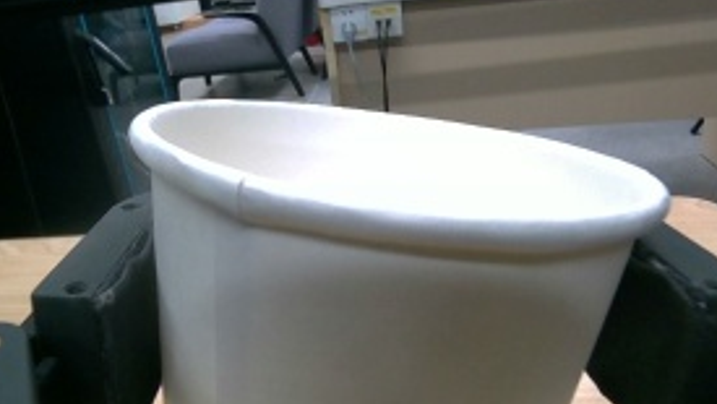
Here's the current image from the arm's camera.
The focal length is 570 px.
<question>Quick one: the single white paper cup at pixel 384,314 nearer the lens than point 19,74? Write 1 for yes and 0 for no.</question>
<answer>1</answer>
